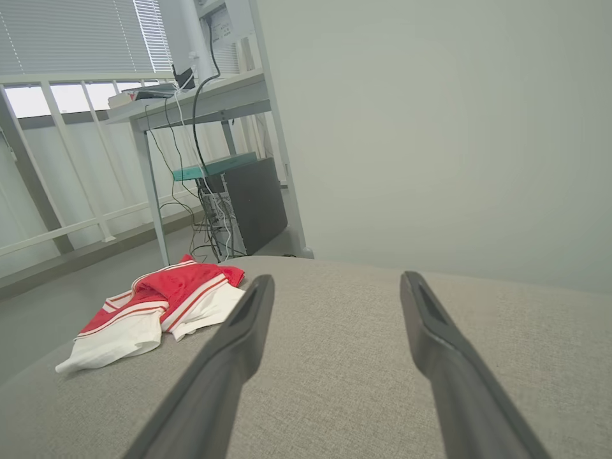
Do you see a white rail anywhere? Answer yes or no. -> yes
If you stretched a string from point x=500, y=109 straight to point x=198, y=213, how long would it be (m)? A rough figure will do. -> ~2.6 metres
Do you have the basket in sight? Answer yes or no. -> no
